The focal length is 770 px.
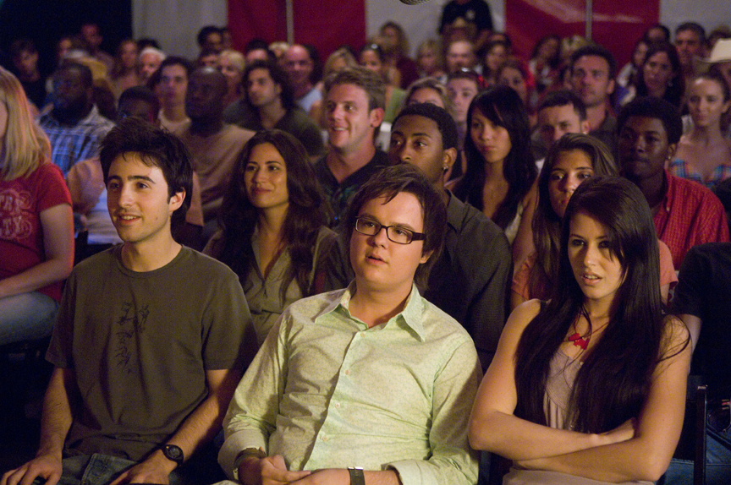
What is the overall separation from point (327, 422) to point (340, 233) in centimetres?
62

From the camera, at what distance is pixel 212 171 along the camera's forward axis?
15.0 feet

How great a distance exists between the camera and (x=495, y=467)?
1.91 m

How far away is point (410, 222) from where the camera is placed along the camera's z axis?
1.86 metres

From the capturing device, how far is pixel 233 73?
645 cm

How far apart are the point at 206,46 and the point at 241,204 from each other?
5.58 metres

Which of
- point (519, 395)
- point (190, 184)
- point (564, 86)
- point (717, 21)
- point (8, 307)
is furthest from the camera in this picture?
point (717, 21)

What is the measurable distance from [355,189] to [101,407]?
170 centimetres

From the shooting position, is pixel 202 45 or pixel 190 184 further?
pixel 202 45

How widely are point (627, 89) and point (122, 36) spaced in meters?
5.52

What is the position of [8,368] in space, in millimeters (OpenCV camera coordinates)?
(-1388, 492, 3002)

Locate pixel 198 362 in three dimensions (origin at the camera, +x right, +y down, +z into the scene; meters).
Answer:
(-0.44, 0.32, 2.02)

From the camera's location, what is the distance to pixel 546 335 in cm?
178

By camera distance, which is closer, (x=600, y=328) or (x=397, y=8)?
(x=600, y=328)

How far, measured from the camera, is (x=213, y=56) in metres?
6.64

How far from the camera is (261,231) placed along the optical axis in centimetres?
279

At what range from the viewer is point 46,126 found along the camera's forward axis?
472 centimetres

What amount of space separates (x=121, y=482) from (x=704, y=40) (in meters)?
6.03

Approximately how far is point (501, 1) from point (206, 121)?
13.4 feet

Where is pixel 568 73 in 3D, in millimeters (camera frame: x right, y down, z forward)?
(1367, -1144, 5203)

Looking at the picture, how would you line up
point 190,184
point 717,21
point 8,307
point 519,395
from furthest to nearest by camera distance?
point 717,21 > point 8,307 > point 190,184 > point 519,395

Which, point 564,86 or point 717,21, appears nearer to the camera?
point 564,86

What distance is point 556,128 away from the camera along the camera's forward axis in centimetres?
375
